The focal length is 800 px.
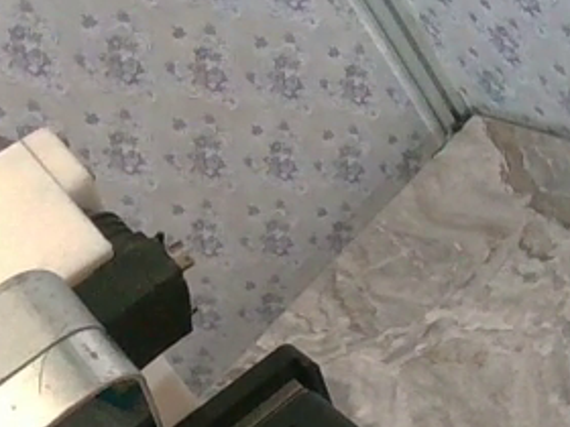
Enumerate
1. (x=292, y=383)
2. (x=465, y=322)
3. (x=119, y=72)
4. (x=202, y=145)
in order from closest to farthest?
(x=292, y=383) < (x=465, y=322) < (x=119, y=72) < (x=202, y=145)

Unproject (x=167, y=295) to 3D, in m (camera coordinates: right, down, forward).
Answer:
(-0.018, 0.013, 0.123)

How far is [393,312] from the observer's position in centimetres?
74.8

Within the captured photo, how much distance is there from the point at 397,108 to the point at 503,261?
0.880ft

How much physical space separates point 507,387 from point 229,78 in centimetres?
40.4

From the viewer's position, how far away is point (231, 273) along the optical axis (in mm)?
876

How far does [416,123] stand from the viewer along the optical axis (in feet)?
3.07

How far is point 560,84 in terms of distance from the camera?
74.2cm

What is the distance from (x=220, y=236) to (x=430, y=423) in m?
0.32

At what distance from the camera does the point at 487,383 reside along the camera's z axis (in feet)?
2.08

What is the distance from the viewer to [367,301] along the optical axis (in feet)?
2.55

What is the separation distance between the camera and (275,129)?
0.85 metres

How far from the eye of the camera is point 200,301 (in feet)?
2.84

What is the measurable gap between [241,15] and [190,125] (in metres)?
0.12

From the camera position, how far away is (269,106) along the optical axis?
0.84 meters

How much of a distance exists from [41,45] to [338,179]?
35.4 centimetres

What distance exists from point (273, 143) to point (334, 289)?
0.17 meters

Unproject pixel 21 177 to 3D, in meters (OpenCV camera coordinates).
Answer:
(-0.044, -0.006, 0.131)

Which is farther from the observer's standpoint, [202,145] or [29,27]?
[202,145]

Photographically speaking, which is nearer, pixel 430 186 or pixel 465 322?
pixel 465 322

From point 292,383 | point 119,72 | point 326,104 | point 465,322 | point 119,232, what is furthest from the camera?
point 326,104

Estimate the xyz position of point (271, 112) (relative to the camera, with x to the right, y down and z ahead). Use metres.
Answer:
(-0.015, -0.103, 0.846)

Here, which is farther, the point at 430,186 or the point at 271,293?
the point at 271,293
